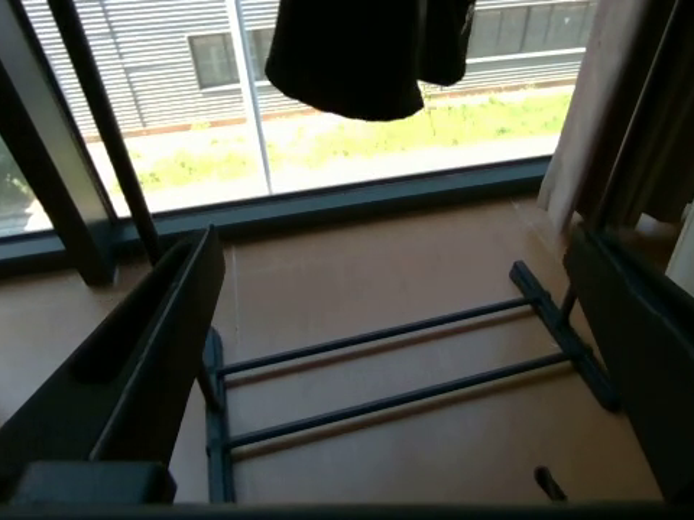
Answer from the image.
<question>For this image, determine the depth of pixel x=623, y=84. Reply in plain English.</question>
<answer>The z-distance from the camera to pixel x=623, y=84 is 0.993 m.</answer>
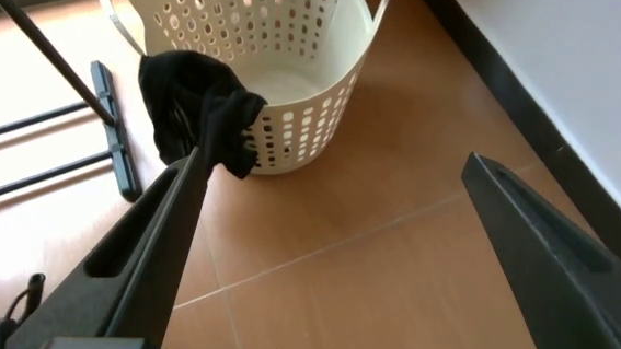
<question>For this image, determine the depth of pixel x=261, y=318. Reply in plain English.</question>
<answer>The z-distance from the camera to pixel x=261, y=318 is 0.685 m.</answer>
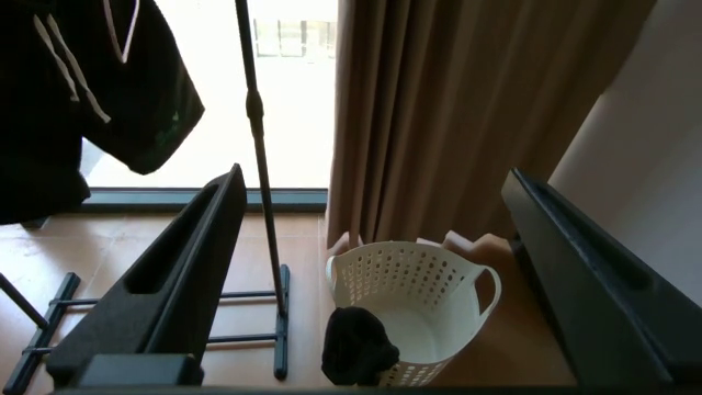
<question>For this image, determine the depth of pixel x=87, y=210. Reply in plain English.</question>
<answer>The z-distance from the camera to pixel x=87, y=210 is 1.461 m.</answer>
